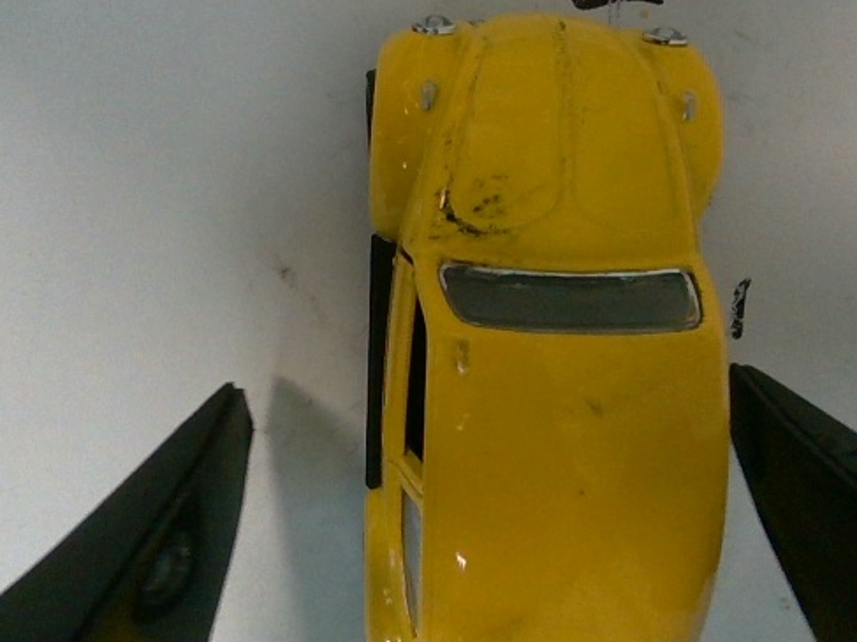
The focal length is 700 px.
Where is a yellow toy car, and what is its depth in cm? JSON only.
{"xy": [548, 423], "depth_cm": 7.8}
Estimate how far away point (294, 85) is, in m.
0.112
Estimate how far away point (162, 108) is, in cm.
11.1
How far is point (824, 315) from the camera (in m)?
0.120
